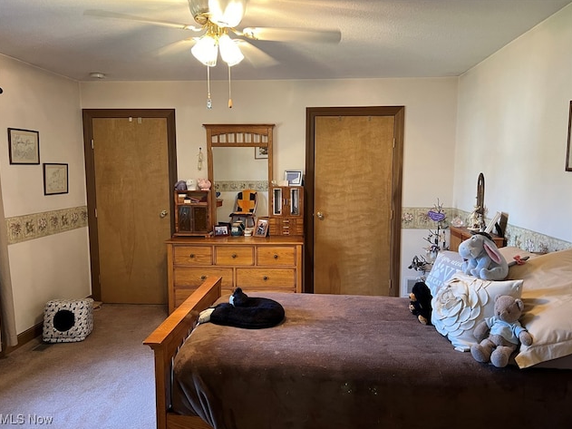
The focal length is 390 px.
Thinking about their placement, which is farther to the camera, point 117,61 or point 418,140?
point 418,140

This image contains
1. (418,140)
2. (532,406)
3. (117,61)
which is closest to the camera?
(532,406)

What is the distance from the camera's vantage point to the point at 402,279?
13.3 ft

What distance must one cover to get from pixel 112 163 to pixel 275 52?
2.21 meters

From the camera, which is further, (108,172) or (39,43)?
(108,172)

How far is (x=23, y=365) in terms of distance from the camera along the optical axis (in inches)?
116

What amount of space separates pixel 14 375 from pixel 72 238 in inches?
58.0

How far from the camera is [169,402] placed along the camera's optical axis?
177 centimetres

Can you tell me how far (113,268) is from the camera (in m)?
4.23

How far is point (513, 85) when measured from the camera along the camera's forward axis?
2.76m

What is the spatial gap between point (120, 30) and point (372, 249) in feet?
9.74

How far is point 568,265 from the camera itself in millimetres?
1825

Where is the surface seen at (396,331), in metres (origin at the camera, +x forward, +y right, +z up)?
(2.00, 0.57, -0.60)

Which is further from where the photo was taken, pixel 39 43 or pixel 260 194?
pixel 260 194

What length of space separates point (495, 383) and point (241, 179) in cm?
300

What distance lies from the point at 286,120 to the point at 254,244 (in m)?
1.34

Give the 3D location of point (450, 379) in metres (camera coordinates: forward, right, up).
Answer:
(1.62, 0.69, -0.69)

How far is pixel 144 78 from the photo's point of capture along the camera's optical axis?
12.7 feet

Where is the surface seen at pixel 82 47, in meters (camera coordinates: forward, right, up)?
(2.84, -1.49, 1.22)

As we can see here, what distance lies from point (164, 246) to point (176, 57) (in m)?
1.98

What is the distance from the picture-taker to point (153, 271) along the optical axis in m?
4.21

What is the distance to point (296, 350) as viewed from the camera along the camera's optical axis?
70.2 inches

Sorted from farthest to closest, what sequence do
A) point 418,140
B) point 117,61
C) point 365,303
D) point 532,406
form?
1. point 418,140
2. point 117,61
3. point 365,303
4. point 532,406
